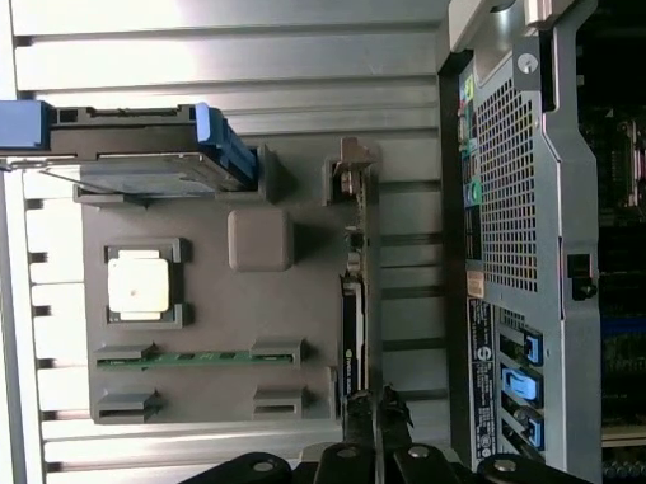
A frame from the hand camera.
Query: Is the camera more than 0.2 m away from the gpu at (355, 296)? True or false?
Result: true
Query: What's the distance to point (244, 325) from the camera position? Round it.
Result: Approximately 0.37 m.
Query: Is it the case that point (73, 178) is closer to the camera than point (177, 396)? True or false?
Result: true
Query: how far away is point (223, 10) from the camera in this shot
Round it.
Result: It's 0.38 m away.
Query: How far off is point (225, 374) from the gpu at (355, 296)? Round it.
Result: Looks like 0.14 m.
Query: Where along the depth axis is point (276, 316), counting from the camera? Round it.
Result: Maybe 0.37 m.
